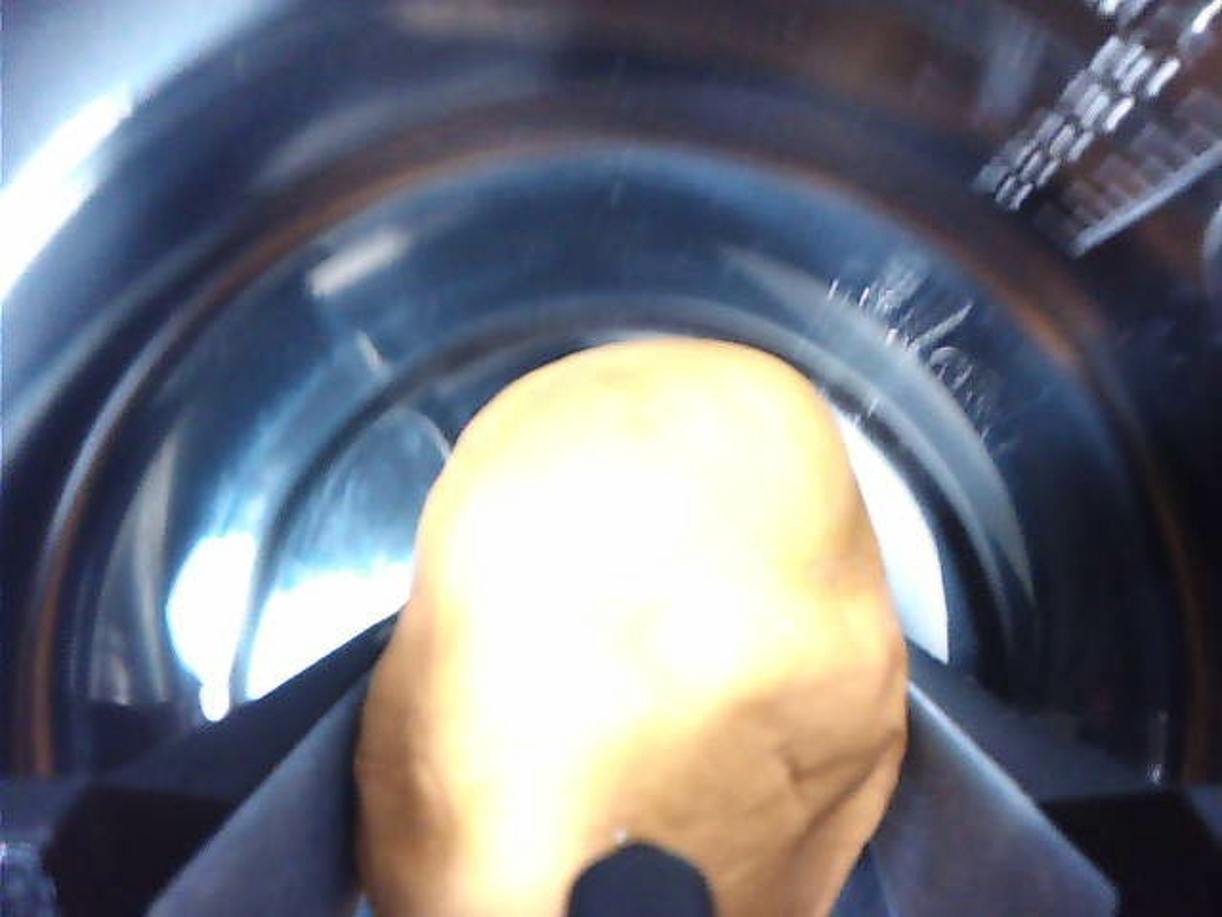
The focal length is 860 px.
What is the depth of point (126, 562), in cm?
14.0
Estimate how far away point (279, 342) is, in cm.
14.3
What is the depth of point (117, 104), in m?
0.103
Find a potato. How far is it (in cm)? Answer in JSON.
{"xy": [640, 652], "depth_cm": 7.7}
